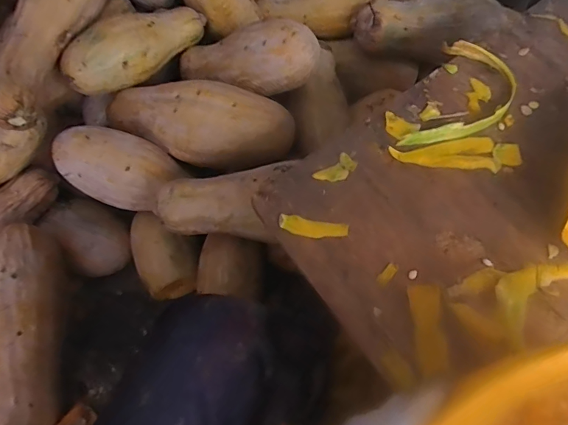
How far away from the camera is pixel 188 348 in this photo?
0.352m

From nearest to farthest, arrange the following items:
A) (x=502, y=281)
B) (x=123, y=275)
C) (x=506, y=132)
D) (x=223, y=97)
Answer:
(x=502, y=281) < (x=506, y=132) < (x=223, y=97) < (x=123, y=275)

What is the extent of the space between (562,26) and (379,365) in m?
0.577

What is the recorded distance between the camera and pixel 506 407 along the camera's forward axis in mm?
333

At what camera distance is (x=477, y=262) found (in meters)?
0.473

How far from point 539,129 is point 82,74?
2.451 ft

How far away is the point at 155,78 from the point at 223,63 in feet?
0.622

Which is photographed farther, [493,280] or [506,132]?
[506,132]

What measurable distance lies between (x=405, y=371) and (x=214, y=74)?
24.77 inches

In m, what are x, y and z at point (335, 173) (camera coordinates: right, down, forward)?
(0.067, -0.050, 0.534)

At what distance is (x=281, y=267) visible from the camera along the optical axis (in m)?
0.800

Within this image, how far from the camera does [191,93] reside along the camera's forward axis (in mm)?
736

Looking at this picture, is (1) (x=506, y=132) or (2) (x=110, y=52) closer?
(1) (x=506, y=132)

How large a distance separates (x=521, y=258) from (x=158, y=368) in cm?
39.8

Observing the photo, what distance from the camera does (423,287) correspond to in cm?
46.4

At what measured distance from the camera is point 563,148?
1.728ft

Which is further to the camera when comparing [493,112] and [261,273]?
[261,273]

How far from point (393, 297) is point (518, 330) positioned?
0.435 ft

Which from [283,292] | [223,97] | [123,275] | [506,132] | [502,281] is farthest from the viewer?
[123,275]

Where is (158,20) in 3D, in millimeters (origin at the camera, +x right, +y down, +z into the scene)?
(-253, -388, 842)

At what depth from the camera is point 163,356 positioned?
0.354m

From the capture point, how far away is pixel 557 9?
2.066ft

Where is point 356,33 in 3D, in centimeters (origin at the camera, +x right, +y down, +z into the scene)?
(15.3, -38.0, 87.0)
